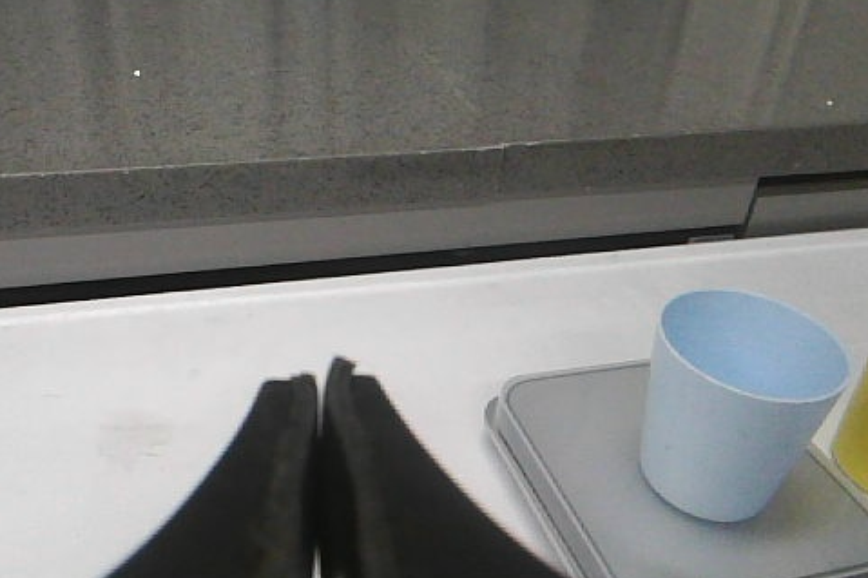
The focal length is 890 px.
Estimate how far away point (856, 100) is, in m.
0.676
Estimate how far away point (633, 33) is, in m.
0.792
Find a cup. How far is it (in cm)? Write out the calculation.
Location: (738, 428)
Edges: (675, 506), (778, 300)
Span in the image = √((778 − 675)² + (506 − 300)²) = 230 px
Real span ≈ 10.1 cm
Depth = focal length × real span ÷ span in the image = 890 × 10.1 ÷ 230 = 39.1 cm
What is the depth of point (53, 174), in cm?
52.7
